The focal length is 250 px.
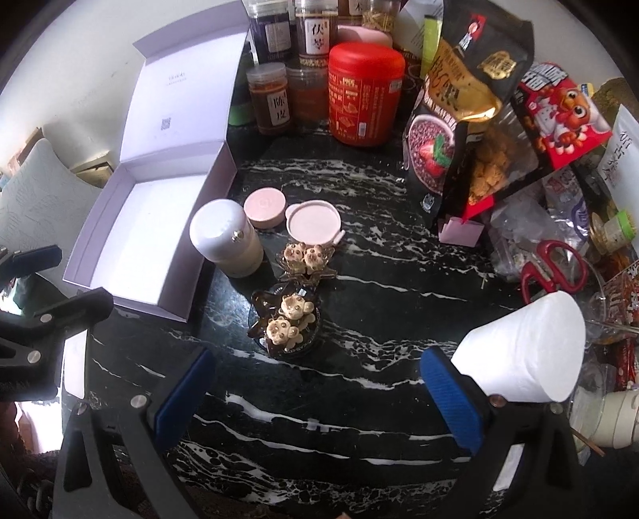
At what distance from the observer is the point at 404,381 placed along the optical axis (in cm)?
21.5

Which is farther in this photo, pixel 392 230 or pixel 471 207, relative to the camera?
pixel 392 230

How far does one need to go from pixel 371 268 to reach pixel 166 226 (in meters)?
0.278

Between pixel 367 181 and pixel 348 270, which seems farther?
pixel 367 181

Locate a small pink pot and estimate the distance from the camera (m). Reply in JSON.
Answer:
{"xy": [265, 207], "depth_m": 0.270}

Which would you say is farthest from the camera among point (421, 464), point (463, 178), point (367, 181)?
point (367, 181)

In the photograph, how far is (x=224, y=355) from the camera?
0.759ft

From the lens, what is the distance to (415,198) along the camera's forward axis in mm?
281

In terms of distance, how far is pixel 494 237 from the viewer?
0.243 m

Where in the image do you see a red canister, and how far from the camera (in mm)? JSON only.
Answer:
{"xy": [365, 96], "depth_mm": 245}

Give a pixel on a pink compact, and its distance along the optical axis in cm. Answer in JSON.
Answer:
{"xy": [313, 222], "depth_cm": 26.3}

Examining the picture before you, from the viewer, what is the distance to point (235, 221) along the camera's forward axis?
0.582 feet

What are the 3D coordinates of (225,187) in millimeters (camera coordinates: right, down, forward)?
(-124, -121, 299)

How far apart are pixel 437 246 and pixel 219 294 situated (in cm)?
25.9

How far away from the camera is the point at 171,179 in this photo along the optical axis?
0.327 metres

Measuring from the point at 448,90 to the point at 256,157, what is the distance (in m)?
0.282

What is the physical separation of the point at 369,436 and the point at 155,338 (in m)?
0.259

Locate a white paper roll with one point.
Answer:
(527, 351)

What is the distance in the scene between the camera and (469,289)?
24.7cm

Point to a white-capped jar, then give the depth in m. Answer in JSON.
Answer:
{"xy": [225, 239], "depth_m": 0.173}

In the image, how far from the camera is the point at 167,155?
28.7cm

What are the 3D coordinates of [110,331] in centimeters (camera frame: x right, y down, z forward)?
(-28.4, 7.5, 24.0)
